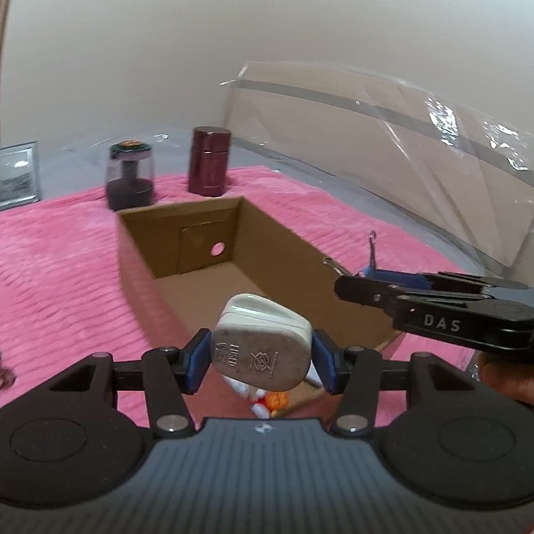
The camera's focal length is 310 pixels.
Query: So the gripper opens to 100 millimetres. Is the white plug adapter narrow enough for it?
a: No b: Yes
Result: b
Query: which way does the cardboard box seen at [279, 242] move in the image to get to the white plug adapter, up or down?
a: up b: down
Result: b
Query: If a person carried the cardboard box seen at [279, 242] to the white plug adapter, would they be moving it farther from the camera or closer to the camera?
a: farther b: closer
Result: b
